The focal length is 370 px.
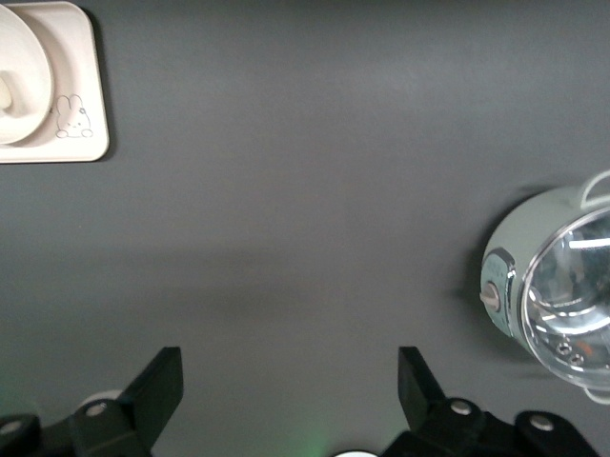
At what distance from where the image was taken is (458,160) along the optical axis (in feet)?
1.774

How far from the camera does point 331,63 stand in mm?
522

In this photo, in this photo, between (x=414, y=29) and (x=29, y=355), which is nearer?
(x=414, y=29)

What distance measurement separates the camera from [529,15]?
49.0 centimetres

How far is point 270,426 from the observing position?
67.5cm

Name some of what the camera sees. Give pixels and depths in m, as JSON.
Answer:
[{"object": "plate", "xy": [24, 67], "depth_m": 0.551}, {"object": "rabbit drawing", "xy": [71, 114], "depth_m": 0.562}]

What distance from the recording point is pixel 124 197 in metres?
0.590

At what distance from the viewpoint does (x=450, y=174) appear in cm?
54.7

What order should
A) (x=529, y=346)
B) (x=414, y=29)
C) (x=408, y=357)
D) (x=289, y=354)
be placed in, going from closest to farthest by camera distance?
(x=408, y=357)
(x=529, y=346)
(x=414, y=29)
(x=289, y=354)

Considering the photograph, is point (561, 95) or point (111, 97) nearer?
point (561, 95)

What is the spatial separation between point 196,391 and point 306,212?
39.0cm

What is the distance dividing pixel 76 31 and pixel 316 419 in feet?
2.418

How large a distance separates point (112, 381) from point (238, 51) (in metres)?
0.613

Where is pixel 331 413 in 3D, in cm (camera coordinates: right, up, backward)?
(4.3, -33.1, -66.0)

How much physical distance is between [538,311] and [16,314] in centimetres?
86.7

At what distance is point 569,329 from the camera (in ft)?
1.729

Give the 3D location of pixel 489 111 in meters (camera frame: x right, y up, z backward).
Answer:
(0.259, 0.169, -0.522)

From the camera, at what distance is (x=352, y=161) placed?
0.552 metres
